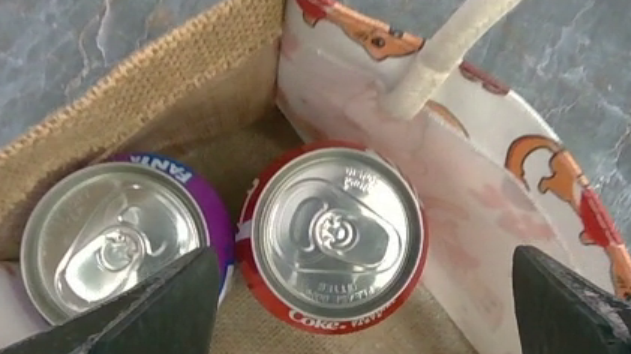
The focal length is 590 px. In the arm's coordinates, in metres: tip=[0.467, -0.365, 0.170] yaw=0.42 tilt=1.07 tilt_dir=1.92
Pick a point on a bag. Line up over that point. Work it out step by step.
Bag: at (155, 77)
Where the gripper would land: (350, 261)
Offset right in the image ~ -0.054 m
Offset up in the image ~ 0.047 m
Image right, in the arm's axes = (cos(yaw), sin(yaw)) = (cos(0.42), sin(0.42)) = (0.913, 0.408)
Image up, in the arm's axes = (-sin(yaw), cos(yaw)) = (-0.408, 0.913)
Move = offset right * image right + offset up * image up = -0.054 * (0.913, 0.408) + 0.047 * (-0.408, 0.913) = (-0.068, 0.021) m
New position = tip + move = (0.467, -0.365) + (-0.068, 0.021) = (0.399, -0.344) m
Length of the move = sqrt((-0.068)**2 + 0.021**2) = 0.071 m
Lined up already (within 0.02 m)? 0.071 >= 0.02, so no
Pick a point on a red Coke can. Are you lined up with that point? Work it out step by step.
Red Coke can: at (336, 234)
Where the gripper would land: (350, 261)
Offset right in the image ~ -0.004 m
Offset up in the image ~ 0.008 m
Image right, in the arm's axes = (cos(yaw), sin(yaw)) = (cos(0.42), sin(0.42)) = (0.913, 0.408)
Image up, in the arm's axes = (-sin(yaw), cos(yaw)) = (-0.408, 0.913)
Move = offset right * image right + offset up * image up = -0.004 * (0.913, 0.408) + 0.008 * (-0.408, 0.913) = (-0.007, 0.006) m
New position = tip + move = (0.467, -0.365) + (-0.007, 0.006) = (0.460, -0.359) m
Length of the move = sqrt((-0.007)**2 + 0.006**2) = 0.009 m
Lined up (within 0.02 m)? 0.009 < 0.02, so yes
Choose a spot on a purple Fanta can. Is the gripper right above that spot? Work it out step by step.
Purple Fanta can: at (125, 257)
Where the gripper would land: (350, 261)
Offset right in the image ~ -0.067 m
Offset up in the image ~ 0.002 m
Image right, in the arm's axes = (cos(yaw), sin(yaw)) = (cos(0.42), sin(0.42)) = (0.913, 0.408)
Image up, in the arm's axes = (-sin(yaw), cos(yaw)) = (-0.408, 0.913)
Move = offset right * image right + offset up * image up = -0.067 * (0.913, 0.408) + 0.002 * (-0.408, 0.913) = (-0.062, -0.026) m
New position = tip + move = (0.467, -0.365) + (-0.062, -0.026) = (0.405, -0.391) m
Length of the move = sqrt((-0.062)**2 + (-0.026)**2) = 0.067 m
Lined up (within 0.02 m)? 0.067 >= 0.02, so no
